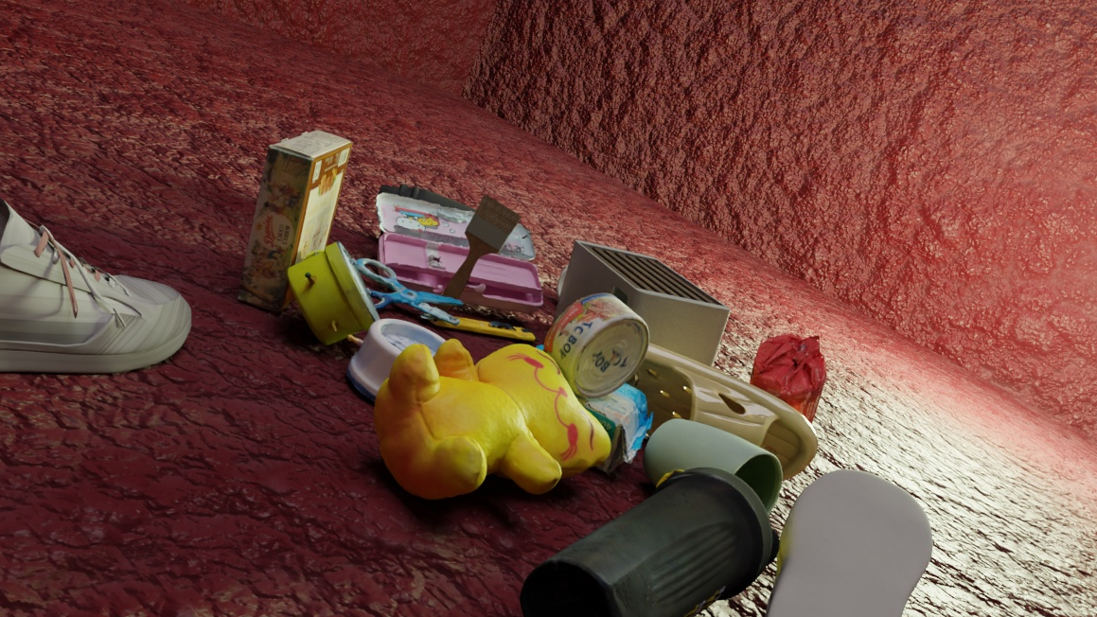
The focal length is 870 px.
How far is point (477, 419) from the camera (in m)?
0.605
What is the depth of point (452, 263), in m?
1.026
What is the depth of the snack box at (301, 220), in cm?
81.6
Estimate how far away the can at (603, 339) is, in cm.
74.5
